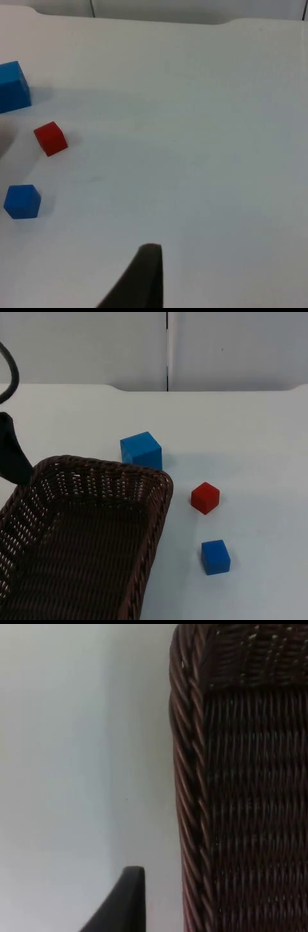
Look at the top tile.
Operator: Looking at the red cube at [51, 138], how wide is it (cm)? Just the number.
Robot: 3.1
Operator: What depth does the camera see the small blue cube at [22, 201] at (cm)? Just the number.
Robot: 44.4
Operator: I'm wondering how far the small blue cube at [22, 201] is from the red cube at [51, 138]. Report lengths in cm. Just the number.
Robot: 10.0
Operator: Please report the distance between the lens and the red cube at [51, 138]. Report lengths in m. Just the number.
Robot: 0.508
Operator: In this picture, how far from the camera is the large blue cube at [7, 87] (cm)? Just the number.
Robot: 55.4
